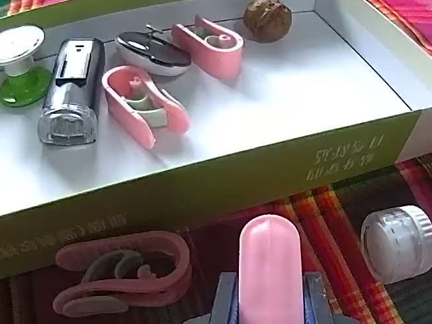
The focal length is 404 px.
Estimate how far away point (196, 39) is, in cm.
20.3
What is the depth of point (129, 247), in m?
0.130
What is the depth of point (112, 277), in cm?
12.7
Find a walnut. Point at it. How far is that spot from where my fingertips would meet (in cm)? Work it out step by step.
Where the fingertips would meet: at (267, 287), depth ≈ 13.1 cm
Walnut: at (267, 18), depth ≈ 22.1 cm
Ahead = object depth − fingertip depth = 22.1 − 13.1 = 9.0 cm
Right of the fingertips ≈ -0.1 cm
Down from the fingertips ≈ -13.0 cm
Straight-line distance = √(ahead² + right² + down²) = √(9.0² + (-0.1)² + (-13.0)²) = 15.8 cm
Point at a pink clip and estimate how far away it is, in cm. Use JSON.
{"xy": [121, 273], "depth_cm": 12.6}
